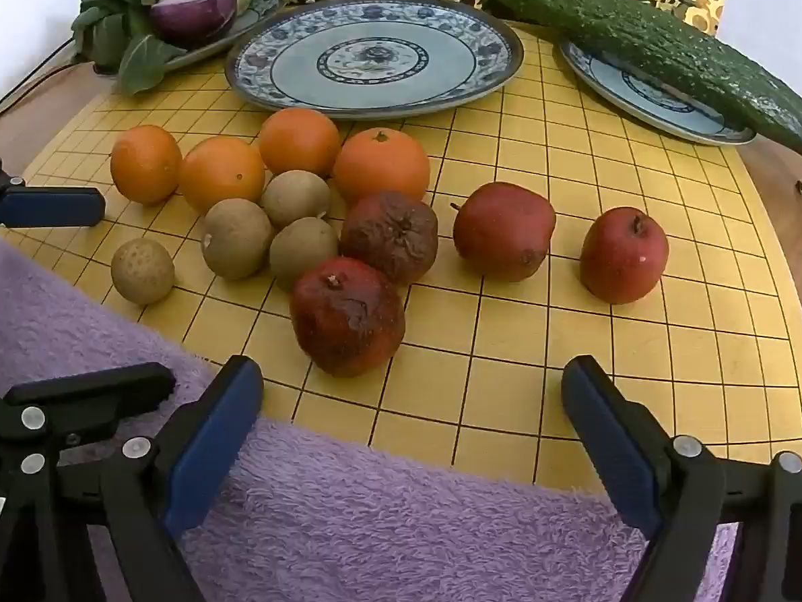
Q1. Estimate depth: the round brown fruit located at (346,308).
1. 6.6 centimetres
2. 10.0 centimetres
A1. 2

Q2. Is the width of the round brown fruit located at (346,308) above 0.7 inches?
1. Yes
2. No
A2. 1

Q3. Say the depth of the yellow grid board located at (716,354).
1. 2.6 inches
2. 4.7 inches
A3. 2

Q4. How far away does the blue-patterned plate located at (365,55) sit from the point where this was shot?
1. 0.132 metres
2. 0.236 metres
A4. 2

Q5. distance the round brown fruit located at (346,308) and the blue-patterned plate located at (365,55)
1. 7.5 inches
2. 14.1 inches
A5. 1

